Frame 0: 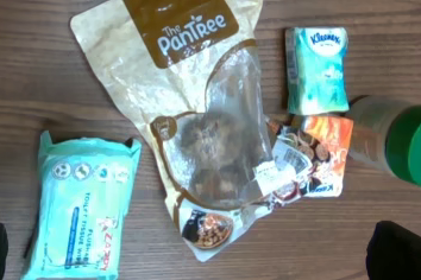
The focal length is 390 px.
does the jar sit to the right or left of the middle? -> right
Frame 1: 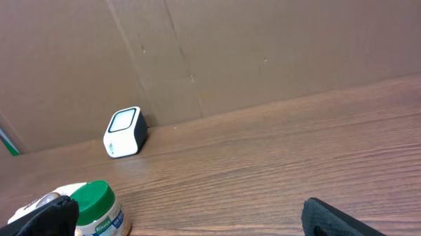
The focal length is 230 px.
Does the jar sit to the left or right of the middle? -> left
